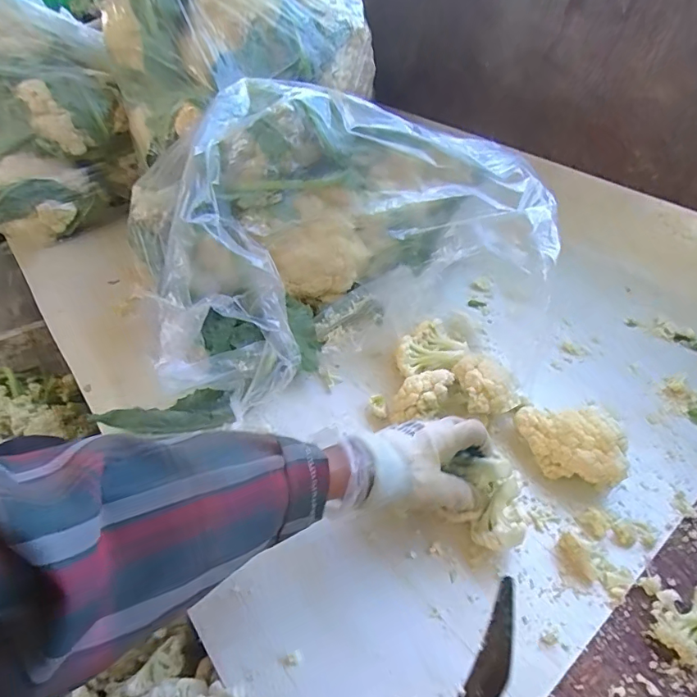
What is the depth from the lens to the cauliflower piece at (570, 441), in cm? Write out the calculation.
Edges: (521, 437), (625, 437)
Real size across the view ≈ 11.4 cm
Size in pixels = 625 - 521 = 104 px
Focal length ≈ 480 px
Depth = focal length · real size / size in pixels = 480 · 11.4 / 104 = 52.6 cm
